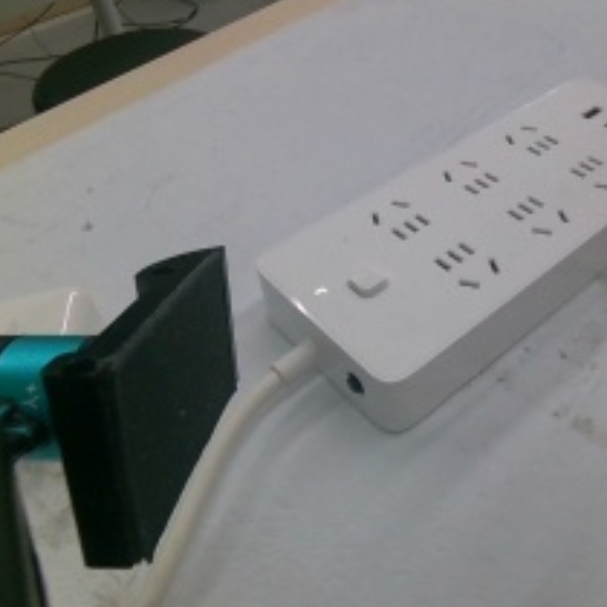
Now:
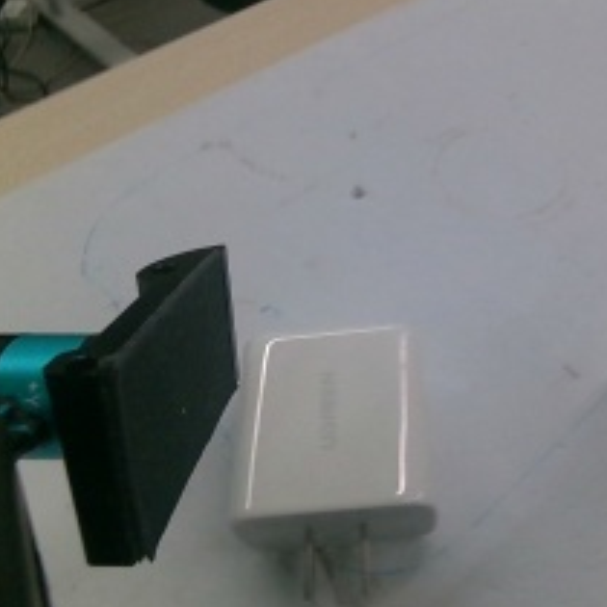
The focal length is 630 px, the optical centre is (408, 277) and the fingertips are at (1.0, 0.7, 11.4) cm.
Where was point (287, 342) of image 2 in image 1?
out of view
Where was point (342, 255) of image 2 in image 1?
[67, 268]
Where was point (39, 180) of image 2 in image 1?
out of view
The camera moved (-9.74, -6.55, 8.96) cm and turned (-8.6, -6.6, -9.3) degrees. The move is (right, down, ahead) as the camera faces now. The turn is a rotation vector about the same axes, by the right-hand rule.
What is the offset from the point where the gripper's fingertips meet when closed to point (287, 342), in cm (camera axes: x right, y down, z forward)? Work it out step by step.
In image 1: out of view, so can't triangulate
Depth ≈ 16.3 cm
Right of the camera = (x - centre x) × depth / focal length = (287 - 408) × 16.3 / 630 = -3.1 cm
Down from the camera = (y - centre y) × depth / focal length = (342 - 277) × 16.3 / 630 = 1.7 cm
Offset = (right, down, depth) - fingertips = (-3.1, 1.7, 16.3) - (1.0, 0.7, 11.4) = (-4.1, 1.0, 4.9) cm
Between the fingers? no
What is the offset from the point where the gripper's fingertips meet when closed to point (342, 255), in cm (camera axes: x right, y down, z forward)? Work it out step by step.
In image 1: (67, 268)
Lens distortion: small
With the camera's turn undone = (67, 268) rotated by (8.6, 6.6, 9.3) degrees = (163, 128)
Disparity in x = 163 - 342 = -179 px
Pixels from centre = 163 - 408 = -245 px
Depth = (focal length × move right - pixels from centre × move ahead) / disparity = (630 × (-9.74) - (-245) × 8.96) / (-179) = (-6136.2 - (-2195.2)) / (-179) = -3941 / (-179) = 22.0 cm
Right of the camera = (x - centre x) × depth / focal length = (342 - 408) × 22.0 / 630 = -2.3 cm
Down from the camera = (y - centre y) × depth / focal length = (255 - 277) × 22.0 / 630 = -0.8 cm
Offset = (right, down, depth) - fingertips = (-2.3, -0.8, 22.0) - (1.0, 0.7, 11.4) = (-3.3, -1.5, 10.6) cm
Between the fingers? no
